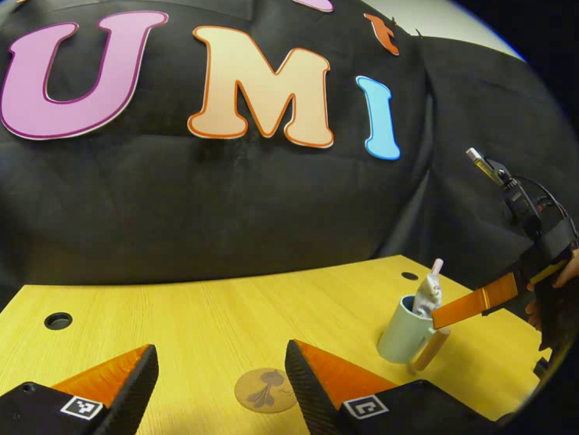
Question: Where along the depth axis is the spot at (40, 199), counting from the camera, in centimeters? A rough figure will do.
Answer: roughly 27 cm

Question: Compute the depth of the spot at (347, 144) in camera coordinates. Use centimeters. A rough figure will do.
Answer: roughly 62 cm

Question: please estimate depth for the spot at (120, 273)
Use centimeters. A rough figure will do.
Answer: roughly 39 cm

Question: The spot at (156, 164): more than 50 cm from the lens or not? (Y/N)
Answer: N

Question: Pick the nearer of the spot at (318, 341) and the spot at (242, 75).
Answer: the spot at (318, 341)

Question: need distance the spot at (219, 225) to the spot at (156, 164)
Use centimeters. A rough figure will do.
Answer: roughly 18 cm

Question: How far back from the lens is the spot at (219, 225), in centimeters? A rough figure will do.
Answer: roughly 48 cm

